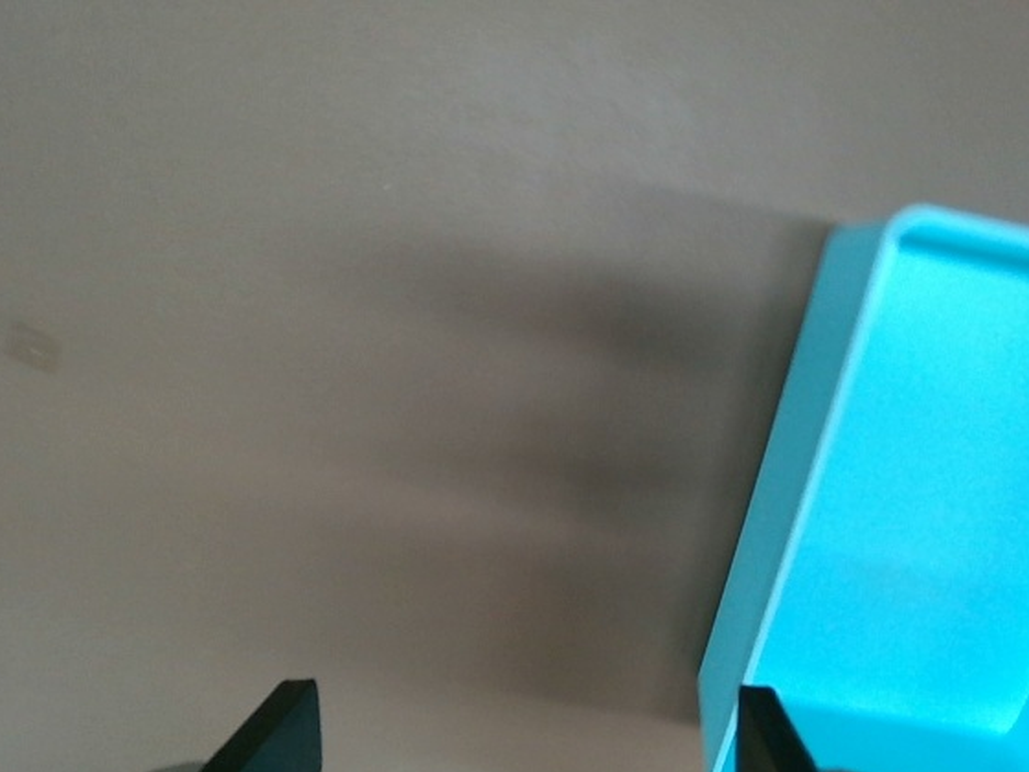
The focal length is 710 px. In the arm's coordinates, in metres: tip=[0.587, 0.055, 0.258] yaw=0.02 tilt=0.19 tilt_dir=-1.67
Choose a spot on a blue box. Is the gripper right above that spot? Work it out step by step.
Blue box: at (961, 532)
Going straight down, the gripper lands at: (567, 412)
Offset right in the image ≈ 0.237 m
Offset up in the image ≈ -0.076 m
Image right, in the arm's axes = (cos(yaw), sin(yaw)) = (cos(0.02), sin(0.02)) = (1.000, 0.020)
Image up, in the arm's axes = (-sin(yaw), cos(yaw)) = (-0.020, 1.000)
Move = offset right × image right + offset up × image up = 0.237 × (1.000, 0.020) + (-0.076) × (-0.020, 1.000) = (0.239, -0.071) m
Goal = tip + move = (0.587, 0.055) + (0.239, -0.071) = (0.826, -0.016) m
Distance to move = √(0.239² + (-0.071)²) = 0.249 m
Lined up (within 0.02 m)? 0.249 ≥ 0.02, so no
